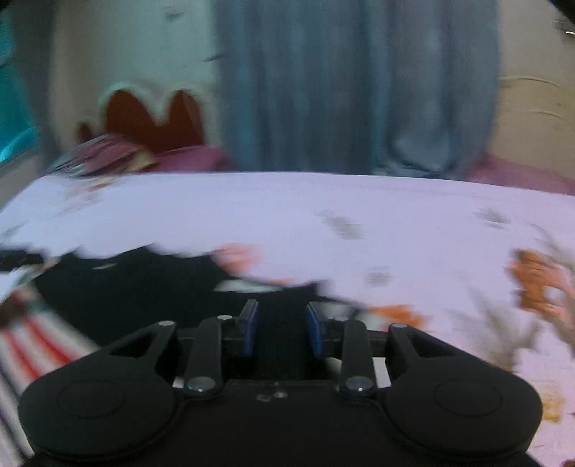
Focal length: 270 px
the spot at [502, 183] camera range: 96 cm
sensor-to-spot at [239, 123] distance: 137 cm
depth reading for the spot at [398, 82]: 103 cm
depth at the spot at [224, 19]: 103 cm
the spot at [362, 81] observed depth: 111 cm
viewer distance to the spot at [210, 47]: 119 cm
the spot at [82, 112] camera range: 155 cm
